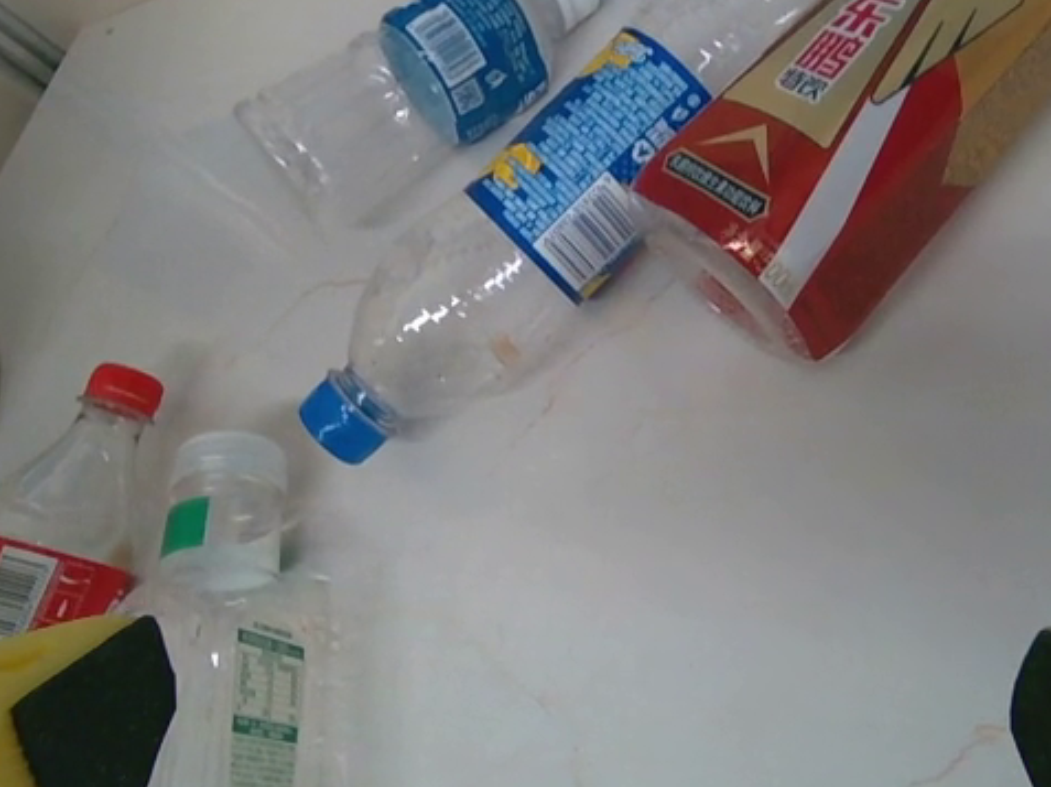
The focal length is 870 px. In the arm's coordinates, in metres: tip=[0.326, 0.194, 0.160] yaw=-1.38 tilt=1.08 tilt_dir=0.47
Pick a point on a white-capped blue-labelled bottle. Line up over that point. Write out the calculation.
White-capped blue-labelled bottle: at (366, 122)
Spot straight below the gripper: (874, 778)
Error right in the image ~ -0.147 m
Error up in the image ~ 0.236 m
Image right, in the arm's axes = (cos(yaw), sin(yaw)) = (cos(-1.38), sin(-1.38)) = (0.190, -0.982)
Image up, in the arm's axes = (-sin(yaw), cos(yaw)) = (0.982, 0.190)
Move = error right * image right + error up * image up = -0.147 * (0.190, -0.982) + 0.236 * (0.982, 0.190) = (0.204, 0.189) m
Target = tip + move = (0.326, 0.194) + (0.204, 0.189) = (0.530, 0.383) m
Length of the move = sqrt(0.204**2 + 0.189**2) = 0.278 m
Already lined up (within 0.02 m)? 0.278 >= 0.02, so no
